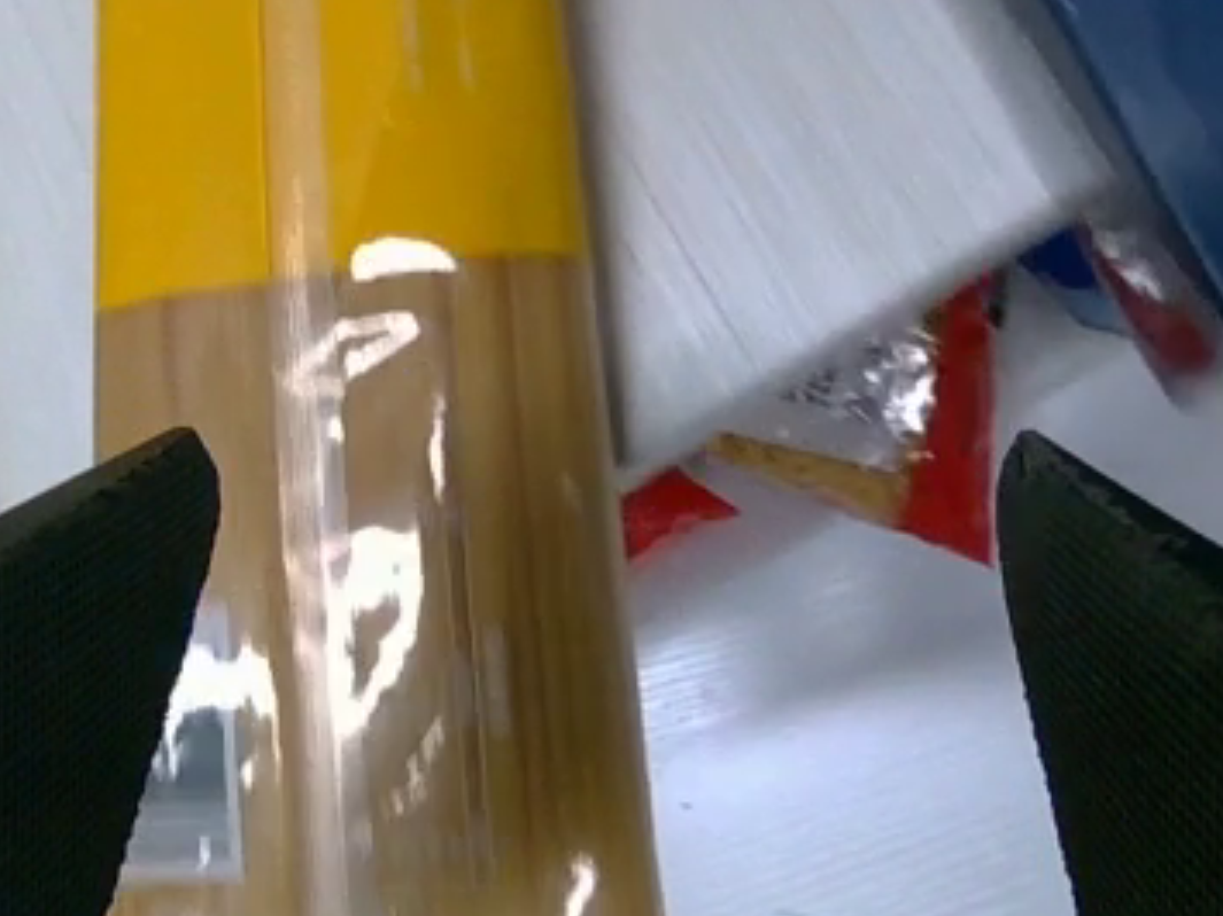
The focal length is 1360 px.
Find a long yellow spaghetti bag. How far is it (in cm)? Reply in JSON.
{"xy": [387, 903], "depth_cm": 18.3}
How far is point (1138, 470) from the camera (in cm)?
51.9
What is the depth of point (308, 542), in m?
0.194
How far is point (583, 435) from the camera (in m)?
0.199
